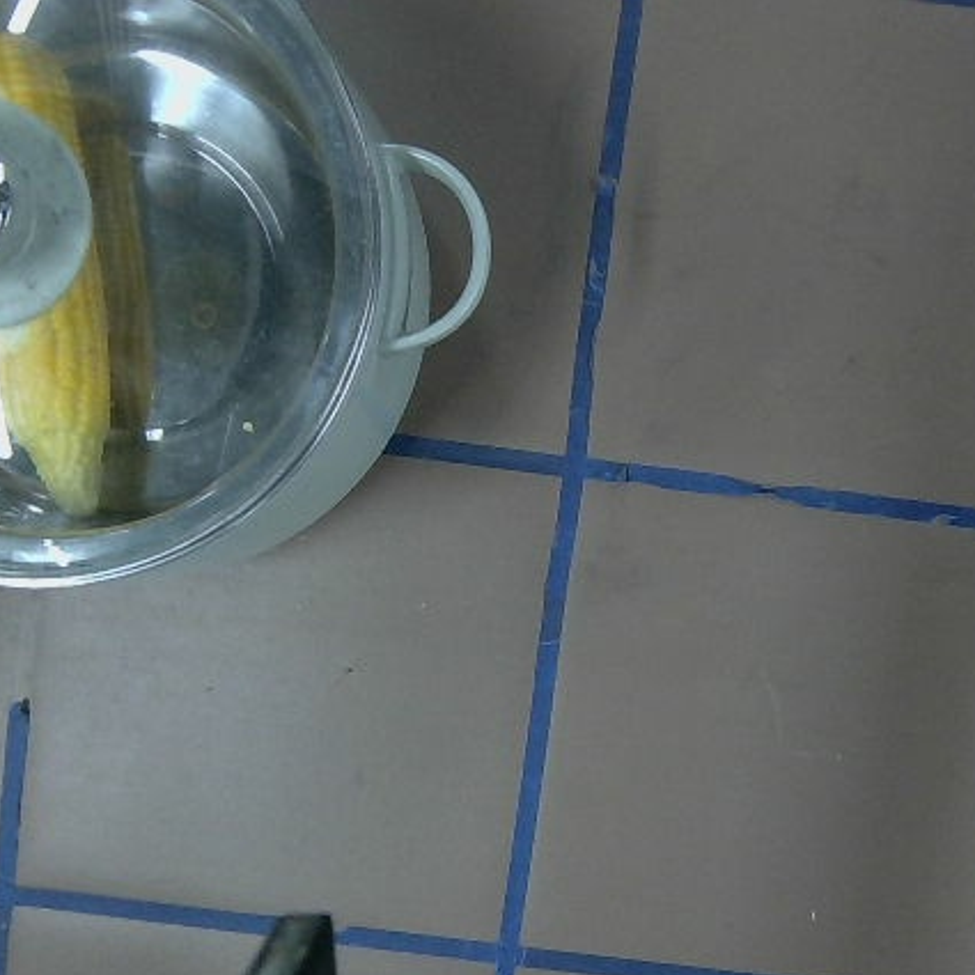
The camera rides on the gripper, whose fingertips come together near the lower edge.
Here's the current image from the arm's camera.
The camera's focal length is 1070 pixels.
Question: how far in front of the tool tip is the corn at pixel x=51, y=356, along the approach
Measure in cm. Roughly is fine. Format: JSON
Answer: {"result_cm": 26}

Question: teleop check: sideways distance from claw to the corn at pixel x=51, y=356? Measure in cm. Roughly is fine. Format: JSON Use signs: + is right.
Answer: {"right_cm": -21}

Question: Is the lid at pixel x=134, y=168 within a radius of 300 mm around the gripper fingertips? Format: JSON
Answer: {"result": false}

